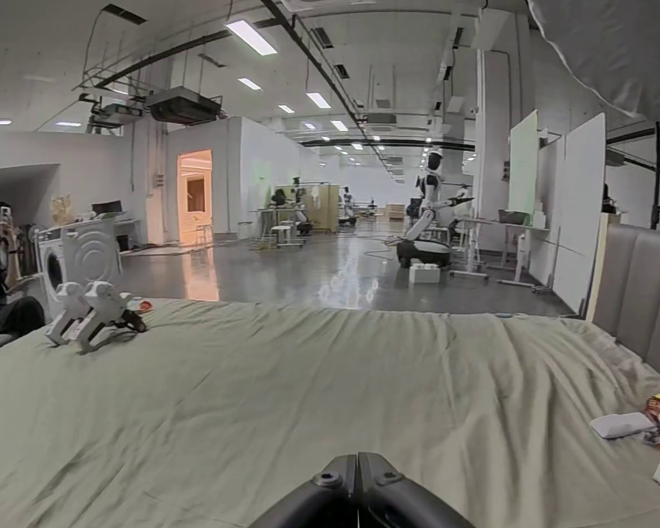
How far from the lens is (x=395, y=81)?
22.023 ft

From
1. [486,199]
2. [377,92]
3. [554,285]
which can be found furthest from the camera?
[377,92]

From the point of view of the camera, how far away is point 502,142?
4813 mm

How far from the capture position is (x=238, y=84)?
662.6cm

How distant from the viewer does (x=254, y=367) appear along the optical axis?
0.627 m

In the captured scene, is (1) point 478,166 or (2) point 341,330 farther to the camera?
(1) point 478,166

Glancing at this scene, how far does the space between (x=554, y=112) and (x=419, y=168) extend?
3179mm

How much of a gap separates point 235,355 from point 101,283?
0.476 metres

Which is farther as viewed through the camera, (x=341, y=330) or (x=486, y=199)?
(x=486, y=199)

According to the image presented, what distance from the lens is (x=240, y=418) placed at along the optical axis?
1.505 ft

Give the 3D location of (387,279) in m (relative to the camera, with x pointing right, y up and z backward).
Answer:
(0.656, -0.173, -3.536)

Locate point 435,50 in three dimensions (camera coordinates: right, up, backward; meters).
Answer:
(1.997, 4.547, -5.456)

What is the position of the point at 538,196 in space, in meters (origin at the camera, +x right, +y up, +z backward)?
(2.467, 0.926, -3.228)

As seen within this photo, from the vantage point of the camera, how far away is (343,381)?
0.574 meters

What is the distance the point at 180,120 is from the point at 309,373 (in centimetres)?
754.2

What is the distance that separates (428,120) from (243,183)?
4.380 metres

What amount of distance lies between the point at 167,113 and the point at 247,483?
7.470 metres

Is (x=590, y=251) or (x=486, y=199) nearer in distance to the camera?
(x=590, y=251)

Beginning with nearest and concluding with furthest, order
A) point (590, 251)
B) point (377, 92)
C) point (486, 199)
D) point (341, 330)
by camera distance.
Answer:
point (341, 330) < point (590, 251) < point (486, 199) < point (377, 92)

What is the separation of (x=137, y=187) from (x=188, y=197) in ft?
4.262

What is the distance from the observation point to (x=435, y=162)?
3832 mm

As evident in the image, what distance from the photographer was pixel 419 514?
5.5cm

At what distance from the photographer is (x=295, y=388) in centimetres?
54.9
